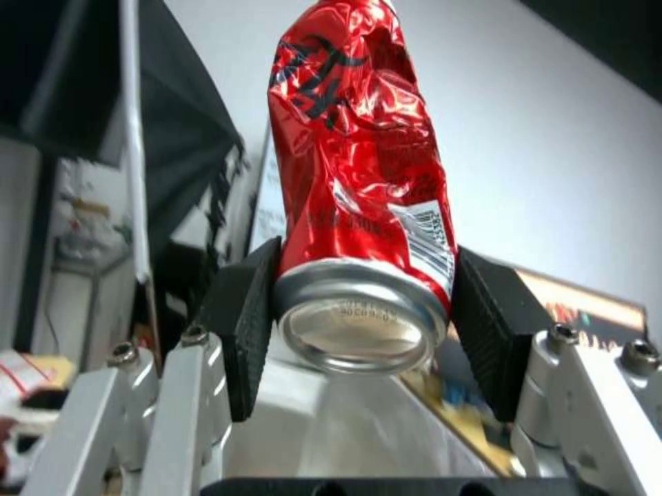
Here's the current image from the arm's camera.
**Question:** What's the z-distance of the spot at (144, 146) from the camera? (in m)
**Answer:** In this image, the depth of the spot at (144, 146) is roughly 0.959 m.

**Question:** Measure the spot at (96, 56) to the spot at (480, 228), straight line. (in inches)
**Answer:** The direct distance between the spot at (96, 56) and the spot at (480, 228) works out to 104.5 in.

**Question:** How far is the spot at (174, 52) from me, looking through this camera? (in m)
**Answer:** The spot at (174, 52) sits 0.971 m from the camera.

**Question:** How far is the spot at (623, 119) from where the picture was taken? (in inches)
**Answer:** The estimated depth of the spot at (623, 119) from the camera is 109.5 in.

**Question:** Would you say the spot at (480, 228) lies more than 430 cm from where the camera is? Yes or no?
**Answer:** No.

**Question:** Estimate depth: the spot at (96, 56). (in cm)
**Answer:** The spot at (96, 56) appears at a camera distance of 81.5 cm.

